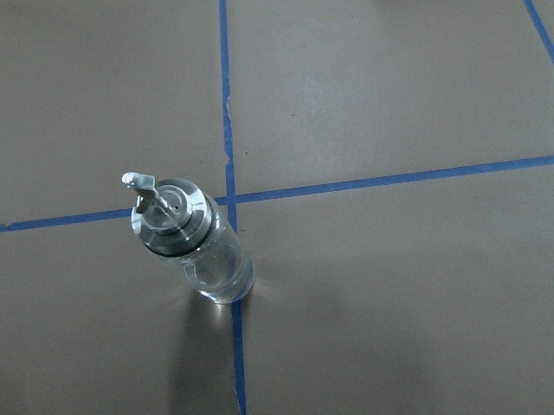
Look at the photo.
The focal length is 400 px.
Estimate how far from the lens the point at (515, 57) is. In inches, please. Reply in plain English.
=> The point at (515, 57) appears at a camera distance of 19.2in.
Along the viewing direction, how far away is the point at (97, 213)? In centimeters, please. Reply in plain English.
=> The depth of the point at (97, 213) is 45.3cm.
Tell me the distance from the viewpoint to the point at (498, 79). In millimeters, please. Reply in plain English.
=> The camera sees the point at (498, 79) at a depth of 478mm.
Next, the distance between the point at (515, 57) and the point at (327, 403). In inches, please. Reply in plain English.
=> A string stretched from the point at (515, 57) to the point at (327, 403) would measure 17.9in.
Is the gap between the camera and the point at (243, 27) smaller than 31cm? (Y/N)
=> N.
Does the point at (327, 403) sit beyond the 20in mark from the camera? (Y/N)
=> N.
